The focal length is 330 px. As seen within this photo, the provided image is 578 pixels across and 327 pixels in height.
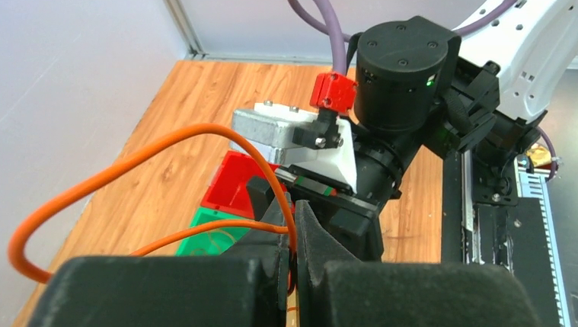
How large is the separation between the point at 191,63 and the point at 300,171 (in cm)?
79.8

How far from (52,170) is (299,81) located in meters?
0.552

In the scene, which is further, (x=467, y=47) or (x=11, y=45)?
(x=11, y=45)

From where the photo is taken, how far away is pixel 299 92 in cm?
78.2

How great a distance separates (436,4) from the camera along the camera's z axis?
0.706 m

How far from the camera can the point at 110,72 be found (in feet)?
2.373

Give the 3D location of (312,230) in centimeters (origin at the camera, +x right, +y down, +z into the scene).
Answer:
(0.7, 2.1, 10.2)

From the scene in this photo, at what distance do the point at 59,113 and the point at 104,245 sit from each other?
266 mm

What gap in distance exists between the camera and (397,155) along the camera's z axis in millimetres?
252

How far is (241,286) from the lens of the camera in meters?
0.035

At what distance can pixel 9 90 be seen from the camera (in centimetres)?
54.1

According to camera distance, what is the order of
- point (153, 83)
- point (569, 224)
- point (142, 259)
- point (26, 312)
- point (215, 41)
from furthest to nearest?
point (215, 41) > point (153, 83) > point (26, 312) > point (569, 224) > point (142, 259)

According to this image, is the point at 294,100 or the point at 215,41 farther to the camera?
the point at 215,41

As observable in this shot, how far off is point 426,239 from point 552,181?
24.6cm

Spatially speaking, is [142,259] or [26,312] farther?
[26,312]

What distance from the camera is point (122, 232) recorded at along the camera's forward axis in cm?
65.4

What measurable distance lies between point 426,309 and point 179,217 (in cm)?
66.6

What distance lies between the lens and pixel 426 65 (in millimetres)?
195

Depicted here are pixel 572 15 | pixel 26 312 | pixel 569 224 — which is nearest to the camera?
pixel 572 15

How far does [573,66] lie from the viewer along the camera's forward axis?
684 mm

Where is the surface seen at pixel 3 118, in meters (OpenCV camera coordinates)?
(-0.466, -0.073, 0.538)

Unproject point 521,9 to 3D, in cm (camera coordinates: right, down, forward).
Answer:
(19.8, -13.1, 27.3)

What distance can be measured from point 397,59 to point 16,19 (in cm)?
63.5
